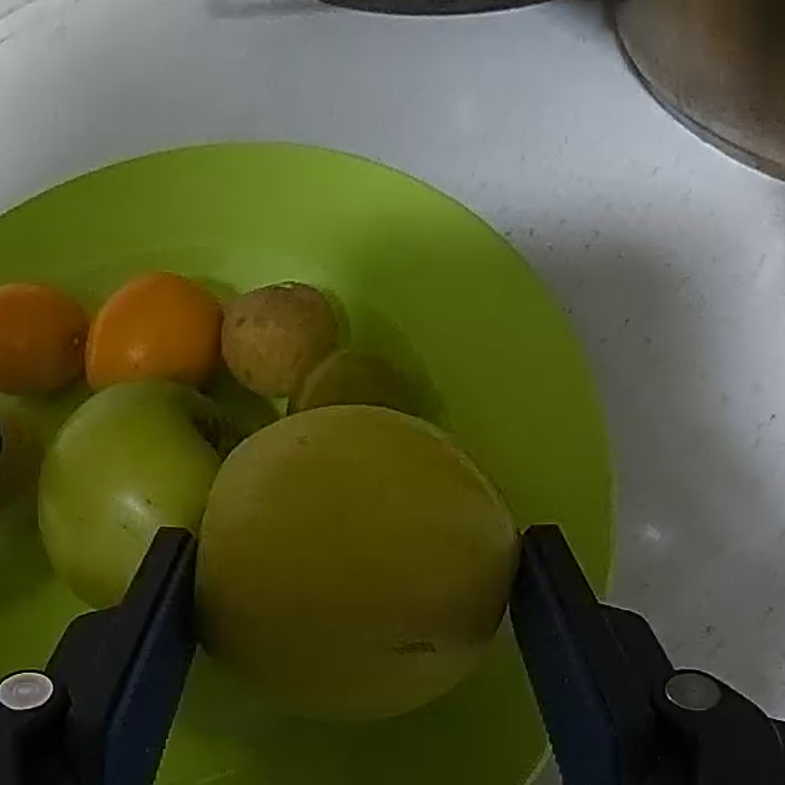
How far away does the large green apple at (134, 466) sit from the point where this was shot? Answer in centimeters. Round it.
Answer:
Looks like 13cm.
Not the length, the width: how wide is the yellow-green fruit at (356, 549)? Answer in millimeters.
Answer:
Maybe 44mm.
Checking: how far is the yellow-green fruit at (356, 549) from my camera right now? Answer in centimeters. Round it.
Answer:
10cm or so.
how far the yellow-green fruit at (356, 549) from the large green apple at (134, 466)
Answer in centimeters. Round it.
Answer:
They're about 5cm apart.
